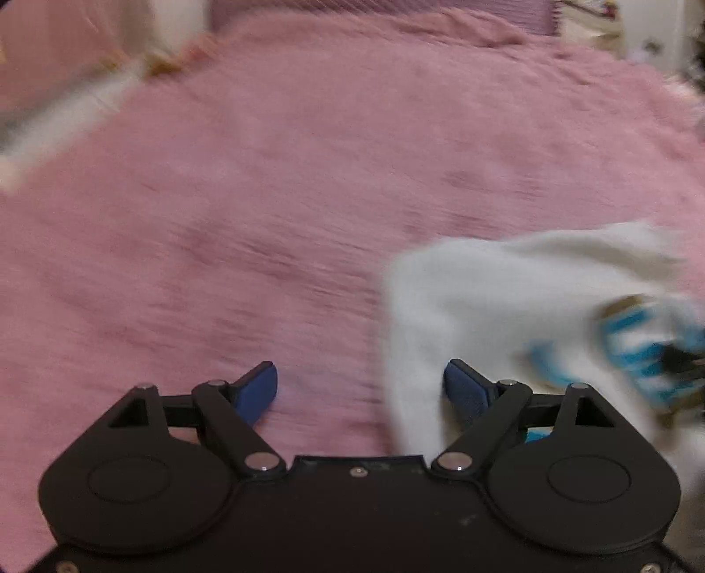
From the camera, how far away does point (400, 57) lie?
1.910 feet

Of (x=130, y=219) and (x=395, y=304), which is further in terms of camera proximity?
(x=130, y=219)

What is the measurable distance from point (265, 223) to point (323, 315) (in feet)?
0.286

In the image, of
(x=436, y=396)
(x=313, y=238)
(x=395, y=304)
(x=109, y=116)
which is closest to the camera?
(x=436, y=396)

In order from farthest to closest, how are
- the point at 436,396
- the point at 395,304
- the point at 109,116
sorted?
the point at 109,116 → the point at 395,304 → the point at 436,396

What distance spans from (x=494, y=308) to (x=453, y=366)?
43mm

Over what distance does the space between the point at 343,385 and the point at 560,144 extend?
0.365 meters

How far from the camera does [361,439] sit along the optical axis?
0.416 ft

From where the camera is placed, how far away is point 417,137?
0.986 feet

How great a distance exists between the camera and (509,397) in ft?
0.287

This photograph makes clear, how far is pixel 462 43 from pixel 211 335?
125.0cm

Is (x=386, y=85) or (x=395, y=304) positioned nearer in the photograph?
(x=395, y=304)

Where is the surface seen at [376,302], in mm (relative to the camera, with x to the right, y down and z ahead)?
(9, 6, 171)

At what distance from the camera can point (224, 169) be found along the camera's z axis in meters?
0.266

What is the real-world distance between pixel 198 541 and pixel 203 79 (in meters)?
0.821

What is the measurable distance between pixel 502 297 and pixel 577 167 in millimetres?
240

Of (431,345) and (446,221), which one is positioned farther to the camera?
(446,221)

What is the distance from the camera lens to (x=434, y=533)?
43 millimetres

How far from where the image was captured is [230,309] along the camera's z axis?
0.169 metres

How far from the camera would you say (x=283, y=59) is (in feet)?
2.069

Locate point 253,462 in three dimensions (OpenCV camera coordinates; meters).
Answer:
(-0.022, 0.036, 0.059)

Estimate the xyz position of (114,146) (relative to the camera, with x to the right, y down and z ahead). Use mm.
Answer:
(-370, -219, 360)

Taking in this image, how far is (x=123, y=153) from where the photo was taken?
332 mm
